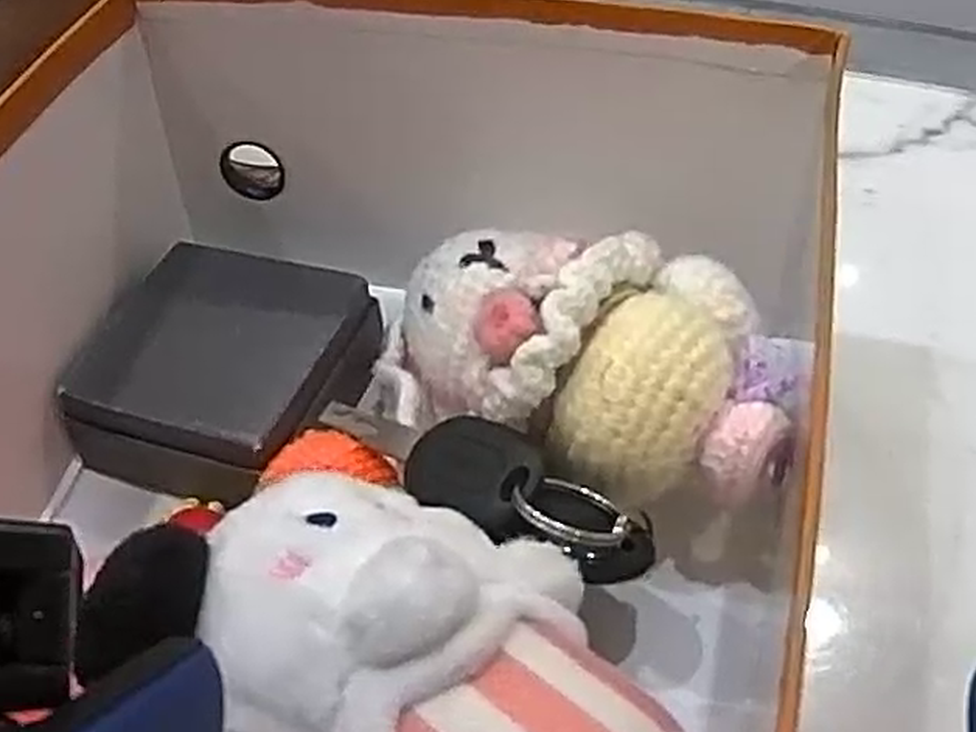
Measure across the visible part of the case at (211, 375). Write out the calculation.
True size ~ 8.8 cm
Endpoints: (110, 477), (319, 268)
Size in pixels = sqrt((319 - 110)**2 + (477 - 268)**2) = 296 px
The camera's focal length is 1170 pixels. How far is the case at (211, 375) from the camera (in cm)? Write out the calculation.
Depth = focal length * true size / size in pixels = 1170 * 8.8 / 296 = 34.8 cm
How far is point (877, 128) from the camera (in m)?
0.465
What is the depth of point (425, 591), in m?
0.198
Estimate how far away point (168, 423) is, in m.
0.300
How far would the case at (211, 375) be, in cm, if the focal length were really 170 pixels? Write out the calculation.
Depth = focal length * true size / size in pixels = 170 * 8.8 / 296 = 5.1 cm
